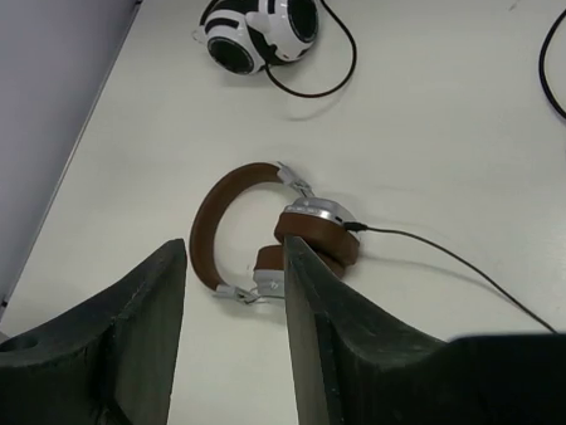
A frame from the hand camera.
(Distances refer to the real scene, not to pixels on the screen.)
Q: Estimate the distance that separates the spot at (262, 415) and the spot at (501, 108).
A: About 14.4 inches.
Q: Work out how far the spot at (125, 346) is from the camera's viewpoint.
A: About 3.0 inches.
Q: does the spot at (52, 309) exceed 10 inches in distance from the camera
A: Yes.
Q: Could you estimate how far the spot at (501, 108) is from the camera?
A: About 18.4 inches.
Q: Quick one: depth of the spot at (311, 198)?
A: About 18.5 inches.
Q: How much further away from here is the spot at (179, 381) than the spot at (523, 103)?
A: About 3.3 inches.
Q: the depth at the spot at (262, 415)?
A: About 18.9 inches.
